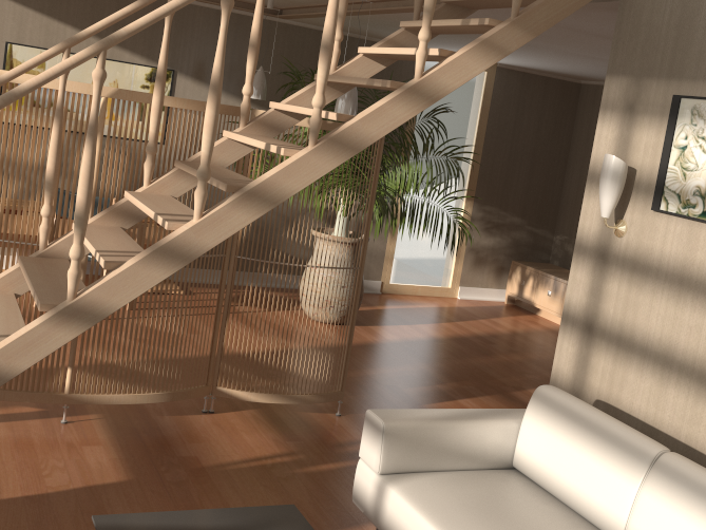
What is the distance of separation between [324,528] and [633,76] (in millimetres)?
2352

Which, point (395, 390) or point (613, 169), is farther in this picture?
point (395, 390)

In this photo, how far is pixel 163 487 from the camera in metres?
4.12

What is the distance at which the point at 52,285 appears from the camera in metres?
3.80

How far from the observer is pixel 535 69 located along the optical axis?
907 cm

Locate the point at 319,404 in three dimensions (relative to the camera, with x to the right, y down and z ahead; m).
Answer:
(-0.19, 0.81, 5.52)

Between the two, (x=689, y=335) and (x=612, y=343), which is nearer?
(x=689, y=335)

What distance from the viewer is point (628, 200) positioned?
158 inches

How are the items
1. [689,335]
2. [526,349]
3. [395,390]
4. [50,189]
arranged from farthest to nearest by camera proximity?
[526,349] > [395,390] > [50,189] > [689,335]

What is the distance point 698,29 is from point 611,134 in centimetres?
63

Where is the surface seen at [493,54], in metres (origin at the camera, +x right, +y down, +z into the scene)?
(0.60, -0.90, 3.95)

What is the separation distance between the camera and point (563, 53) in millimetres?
7018

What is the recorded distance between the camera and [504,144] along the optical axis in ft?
30.8

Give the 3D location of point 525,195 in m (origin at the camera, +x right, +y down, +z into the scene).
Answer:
(1.79, -0.72, 9.63)

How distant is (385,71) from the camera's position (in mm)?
8698

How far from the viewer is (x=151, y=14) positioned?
11.1 feet

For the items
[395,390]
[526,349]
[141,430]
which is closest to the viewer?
[141,430]

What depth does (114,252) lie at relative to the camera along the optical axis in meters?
3.76

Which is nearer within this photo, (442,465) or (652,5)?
(442,465)

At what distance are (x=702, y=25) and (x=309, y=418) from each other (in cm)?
292

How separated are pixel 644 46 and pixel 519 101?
544 centimetres

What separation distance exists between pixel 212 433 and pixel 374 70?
2.02 metres

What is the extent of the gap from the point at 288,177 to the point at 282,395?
69.6 inches
